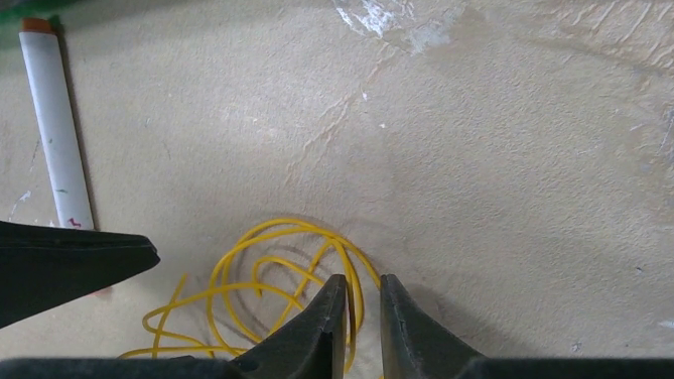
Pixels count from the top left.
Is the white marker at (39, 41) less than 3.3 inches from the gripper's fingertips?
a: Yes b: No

b: No

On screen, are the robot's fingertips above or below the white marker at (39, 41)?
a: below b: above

a: below

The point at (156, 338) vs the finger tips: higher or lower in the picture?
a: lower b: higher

a: lower

